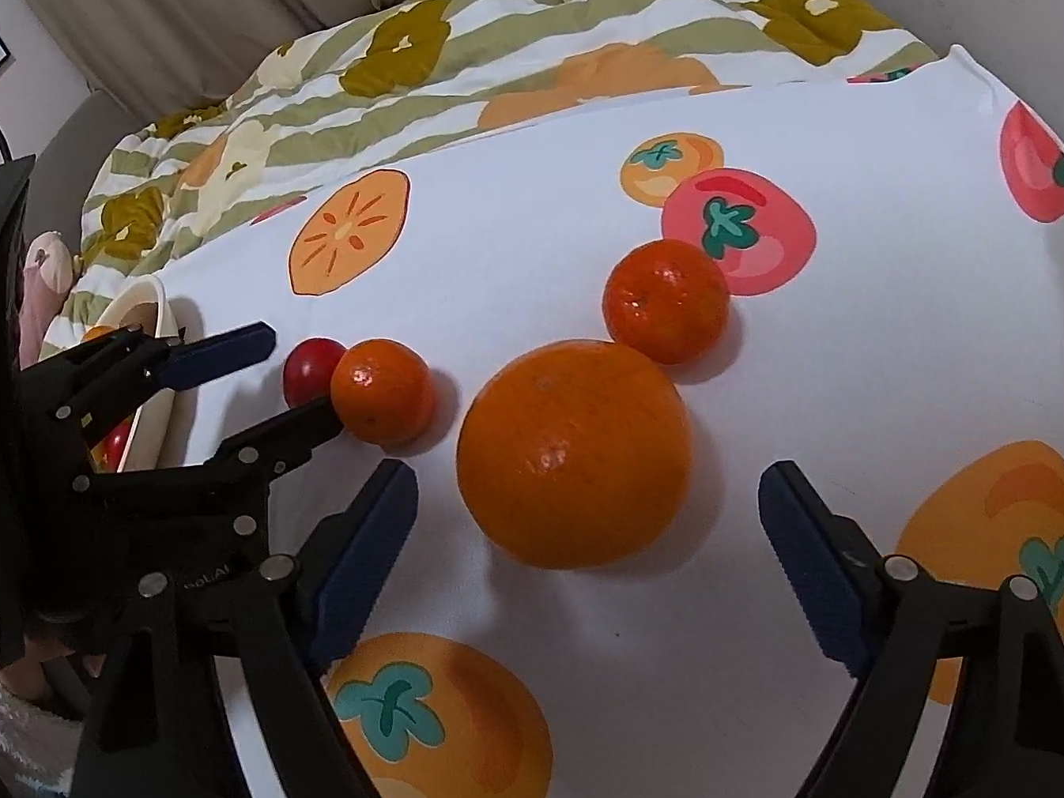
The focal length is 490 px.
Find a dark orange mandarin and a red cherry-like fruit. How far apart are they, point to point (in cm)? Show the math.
Dark orange mandarin: pixel (668, 300), depth ≈ 13.3 cm
Red cherry-like fruit: pixel (307, 368), depth ≈ 16.2 cm
Gap across the image ≈ 12.9 cm
Depth gap = 16.2 − 13.3 = 2.9 cm
Distance = √(gap across the image² + depth gap²) = √(12.9² + 2.9²) = 13.2 cm
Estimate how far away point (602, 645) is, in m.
0.12
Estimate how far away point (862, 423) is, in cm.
13.1
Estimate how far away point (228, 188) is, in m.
0.68
